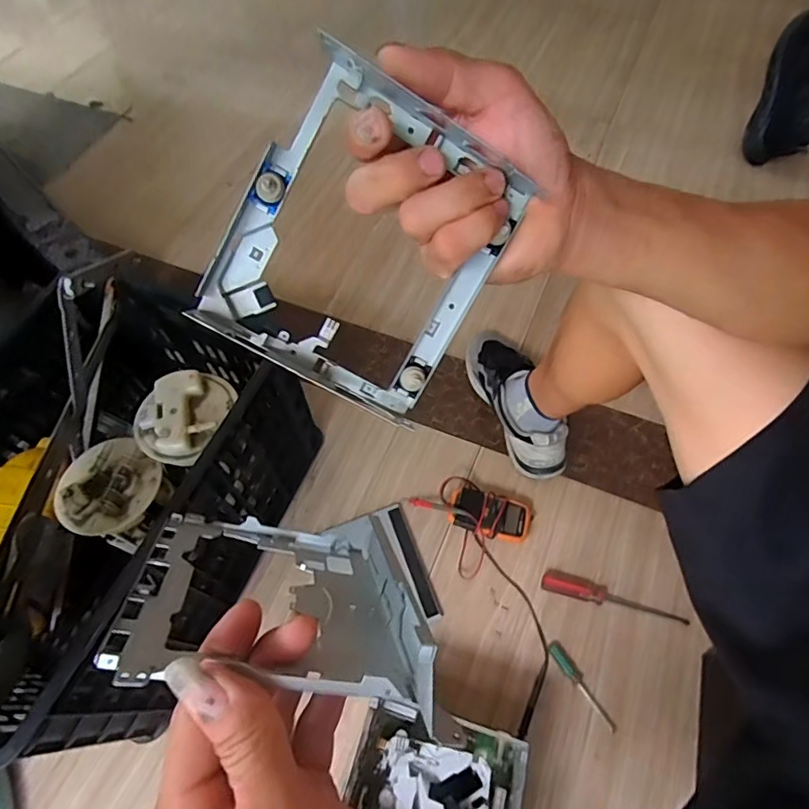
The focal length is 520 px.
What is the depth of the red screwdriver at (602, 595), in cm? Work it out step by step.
Opposite edges: (541, 578), (687, 619)
Actual size across the view ≈ 20.9 cm
Apparent size = sqrt((687 - 541)^2 + (619 - 578)^2) = 152 px
Depth = focal length * actual size / apparent size = 520 * 20.9 / 152 = 71.5 cm
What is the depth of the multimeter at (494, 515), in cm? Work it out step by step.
Opposite edges: (446, 500), (529, 528)
Actual size across the view ≈ 13.1 cm
Apparent size = sqrt((529 - 446)^2 + (528 - 500)^2) = 88 px
Depth = focal length * actual size / apparent size = 520 * 13.1 / 88 = 77.4 cm
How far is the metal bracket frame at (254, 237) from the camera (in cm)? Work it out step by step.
Opposite edges: (432, 105), (291, 373)
Actual size across the view ≈ 15.5 cm
Apparent size = sqrt((432 - 291)^2 + (373 - 105)^2) = 303 px
Depth = focal length * actual size / apparent size = 520 * 15.5 / 303 = 26.6 cm
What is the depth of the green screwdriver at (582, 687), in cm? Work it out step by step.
Opposite edges: (549, 643), (616, 730)
Actual size across the view ≈ 14.1 cm
Apparent size = sqrt((616 - 549)^2 + (730 - 643)^2) = 110 px
Depth = focal length * actual size / apparent size = 520 * 14.1 / 110 = 66.7 cm
